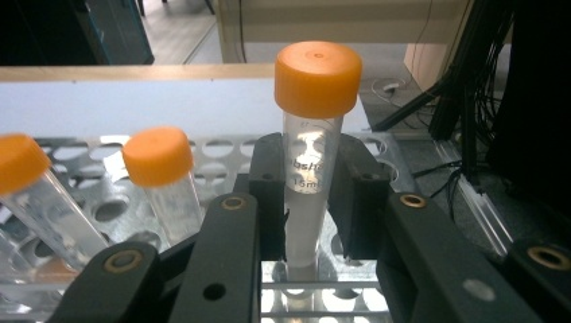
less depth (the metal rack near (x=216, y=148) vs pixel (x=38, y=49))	the metal rack near (x=216, y=148)
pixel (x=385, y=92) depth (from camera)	178.7 cm
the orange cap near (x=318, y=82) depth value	5.6 cm
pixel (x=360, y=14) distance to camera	139.4 cm
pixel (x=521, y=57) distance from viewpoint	96.7 cm
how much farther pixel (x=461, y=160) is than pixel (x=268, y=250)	120.6 cm
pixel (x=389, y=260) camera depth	7.5 cm
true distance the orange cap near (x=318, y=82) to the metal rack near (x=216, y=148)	13.3 cm
